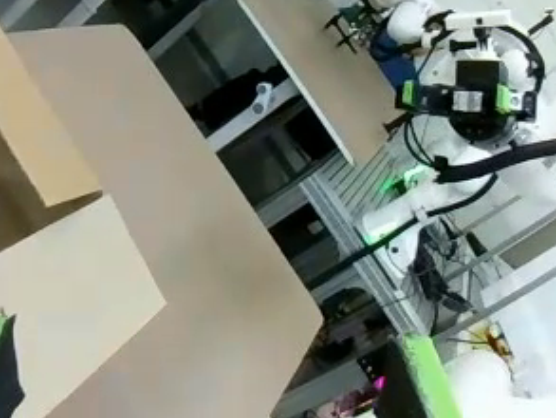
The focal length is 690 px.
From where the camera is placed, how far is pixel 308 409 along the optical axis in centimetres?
225.3

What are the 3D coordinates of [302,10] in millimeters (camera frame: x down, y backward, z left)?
(-656, -2232, -94)

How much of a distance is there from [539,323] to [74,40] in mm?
1581

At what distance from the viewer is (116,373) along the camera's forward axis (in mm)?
678

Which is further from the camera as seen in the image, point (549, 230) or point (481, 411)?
point (549, 230)

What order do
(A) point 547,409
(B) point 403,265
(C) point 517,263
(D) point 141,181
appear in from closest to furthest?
(A) point 547,409, (D) point 141,181, (B) point 403,265, (C) point 517,263

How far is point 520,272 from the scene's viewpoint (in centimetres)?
196.4

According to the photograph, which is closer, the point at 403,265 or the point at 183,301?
the point at 183,301

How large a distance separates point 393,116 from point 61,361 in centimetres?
203.4

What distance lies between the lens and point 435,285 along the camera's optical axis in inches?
84.43

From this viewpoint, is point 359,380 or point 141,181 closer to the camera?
point 141,181

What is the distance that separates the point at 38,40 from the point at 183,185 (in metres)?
0.29

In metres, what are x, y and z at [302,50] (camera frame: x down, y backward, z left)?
(-0.446, -1.919, -0.077)

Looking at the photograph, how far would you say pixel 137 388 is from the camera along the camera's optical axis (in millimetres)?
690

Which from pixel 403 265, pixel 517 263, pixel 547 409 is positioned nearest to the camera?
pixel 547 409

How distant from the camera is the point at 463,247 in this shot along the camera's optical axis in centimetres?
274.2

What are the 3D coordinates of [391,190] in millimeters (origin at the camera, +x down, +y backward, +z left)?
(-62, -2467, -413)

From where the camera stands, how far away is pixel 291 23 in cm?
199.5

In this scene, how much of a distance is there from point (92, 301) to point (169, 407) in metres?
0.22

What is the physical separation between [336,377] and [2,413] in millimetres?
2102

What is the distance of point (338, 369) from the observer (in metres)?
2.14

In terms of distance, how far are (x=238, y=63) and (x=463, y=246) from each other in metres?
1.44

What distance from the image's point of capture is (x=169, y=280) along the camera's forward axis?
0.84m
